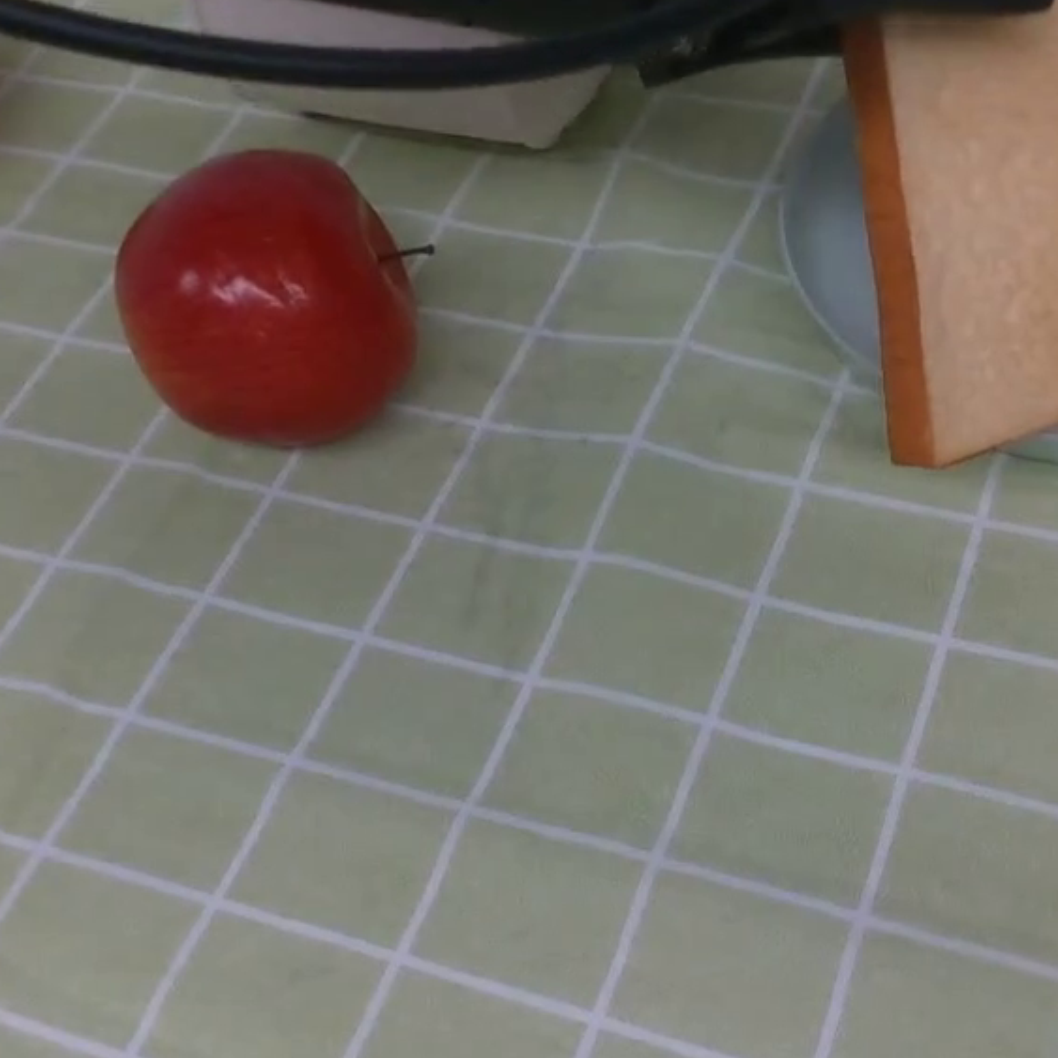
1. Give me the depth of the red apple at (256, 275). (Unit: cm) Roughly is fine. Answer in JSON.
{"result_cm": 44}
2. Please work out how wide the red apple at (256, 275) is. (Unit: cm) Roughly is fine. Answer in JSON.
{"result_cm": 8}
